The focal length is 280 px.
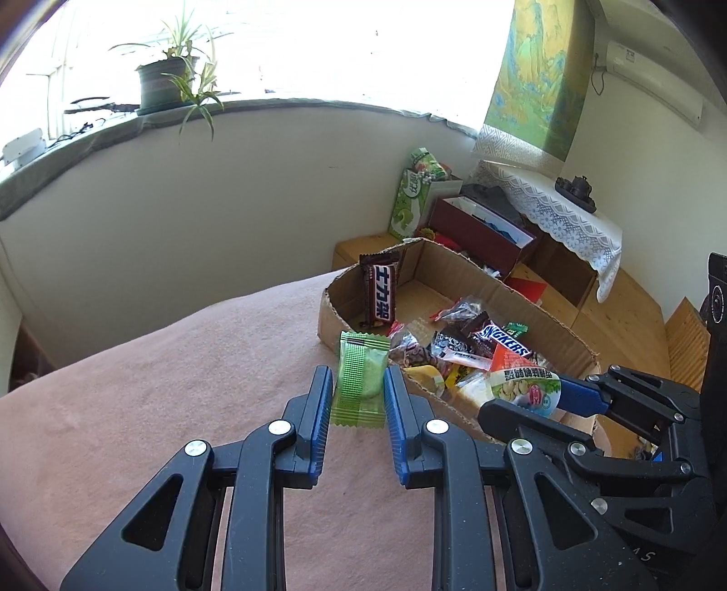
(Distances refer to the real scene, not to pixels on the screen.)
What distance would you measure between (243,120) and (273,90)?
0.786 m

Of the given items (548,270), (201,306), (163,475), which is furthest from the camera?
(548,270)

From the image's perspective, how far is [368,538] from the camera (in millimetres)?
142

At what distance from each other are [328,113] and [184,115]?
33.7cm

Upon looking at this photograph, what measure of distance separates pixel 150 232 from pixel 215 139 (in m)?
0.239

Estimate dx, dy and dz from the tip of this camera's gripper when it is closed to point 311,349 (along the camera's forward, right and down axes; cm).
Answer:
(12.6, -4.4, 0.9)

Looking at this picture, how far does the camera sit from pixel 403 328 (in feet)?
0.809

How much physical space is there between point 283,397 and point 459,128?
1.011 metres

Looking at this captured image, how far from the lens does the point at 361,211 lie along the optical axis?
0.834 m

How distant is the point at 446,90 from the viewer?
2.747 ft

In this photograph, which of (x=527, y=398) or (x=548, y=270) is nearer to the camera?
(x=527, y=398)

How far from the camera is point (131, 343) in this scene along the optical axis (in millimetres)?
219

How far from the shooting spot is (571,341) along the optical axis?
0.237m

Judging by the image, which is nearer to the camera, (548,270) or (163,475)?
(163,475)

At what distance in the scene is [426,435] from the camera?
0.075m

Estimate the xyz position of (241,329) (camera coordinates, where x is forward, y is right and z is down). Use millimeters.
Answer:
(257, -115, 27)

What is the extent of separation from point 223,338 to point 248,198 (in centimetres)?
45.4

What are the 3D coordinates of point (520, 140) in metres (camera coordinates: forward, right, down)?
(1.027, 0.790, -0.790)

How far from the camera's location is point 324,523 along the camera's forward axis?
0.147m

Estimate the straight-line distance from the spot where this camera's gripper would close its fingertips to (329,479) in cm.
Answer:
10.6

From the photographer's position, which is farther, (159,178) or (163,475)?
(159,178)

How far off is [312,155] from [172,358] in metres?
0.574

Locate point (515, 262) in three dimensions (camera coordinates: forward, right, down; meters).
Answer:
(0.685, 0.436, -0.110)

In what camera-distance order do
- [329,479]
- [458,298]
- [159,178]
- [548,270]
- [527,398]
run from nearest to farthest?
1. [527,398]
2. [329,479]
3. [458,298]
4. [159,178]
5. [548,270]

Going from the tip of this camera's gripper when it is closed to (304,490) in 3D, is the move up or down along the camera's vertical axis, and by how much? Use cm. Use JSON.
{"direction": "down", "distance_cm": 9.9}

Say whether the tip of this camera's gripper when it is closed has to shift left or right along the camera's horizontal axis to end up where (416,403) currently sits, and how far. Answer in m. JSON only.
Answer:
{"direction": "right", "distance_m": 0.021}

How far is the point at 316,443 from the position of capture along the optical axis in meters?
0.076
